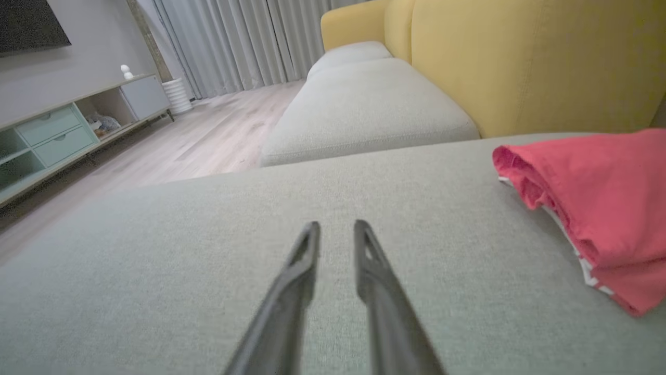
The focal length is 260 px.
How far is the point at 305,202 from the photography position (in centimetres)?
34.0

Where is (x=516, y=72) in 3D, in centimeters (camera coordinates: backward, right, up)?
(-48.2, 35.3, 26.2)

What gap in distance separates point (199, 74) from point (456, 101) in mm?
3789

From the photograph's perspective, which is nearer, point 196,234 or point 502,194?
point 502,194

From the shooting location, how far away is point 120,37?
2.498 metres

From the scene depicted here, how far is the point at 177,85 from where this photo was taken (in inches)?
112.71

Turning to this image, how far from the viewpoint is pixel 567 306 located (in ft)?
0.600

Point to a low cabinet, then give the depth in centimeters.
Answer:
[62, 130], 168.4 centimeters

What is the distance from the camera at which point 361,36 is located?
2.460m

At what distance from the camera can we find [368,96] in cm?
78.2

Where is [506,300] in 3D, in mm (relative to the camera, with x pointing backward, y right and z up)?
(-195, 134, -71)

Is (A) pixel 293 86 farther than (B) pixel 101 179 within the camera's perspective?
Yes

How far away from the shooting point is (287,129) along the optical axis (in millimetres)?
697

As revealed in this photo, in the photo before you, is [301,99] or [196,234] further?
[301,99]

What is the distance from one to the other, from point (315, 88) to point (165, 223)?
847 mm

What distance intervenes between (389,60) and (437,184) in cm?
121.4

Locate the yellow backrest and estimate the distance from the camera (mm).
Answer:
(520, 62), 469 mm

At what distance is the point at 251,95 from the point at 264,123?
52.81 inches

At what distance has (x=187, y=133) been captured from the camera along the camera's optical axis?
88.69 inches
